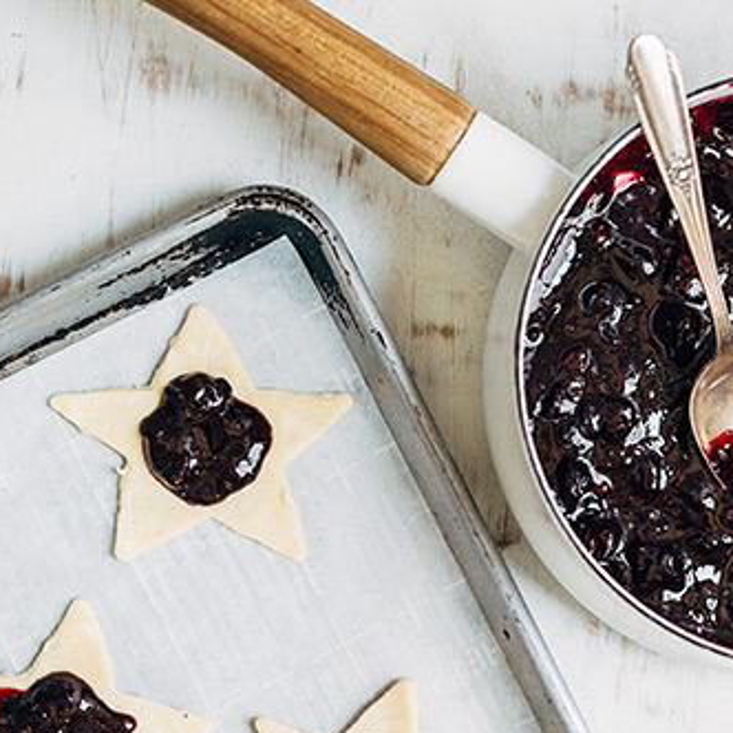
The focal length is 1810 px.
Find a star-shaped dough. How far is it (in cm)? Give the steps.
Position in the image: (160, 502)
Edges: (51, 407), (292, 460)
Apparent span = √((292 - 51)² + (460 - 407)²) = 247 px
Physical span ≈ 8.9 cm
Depth = focal length × physical span / apparent span = 1810 × 8.9 / 247 = 65.2 cm
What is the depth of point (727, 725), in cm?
67.8
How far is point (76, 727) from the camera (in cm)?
64.4
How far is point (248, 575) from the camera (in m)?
0.66
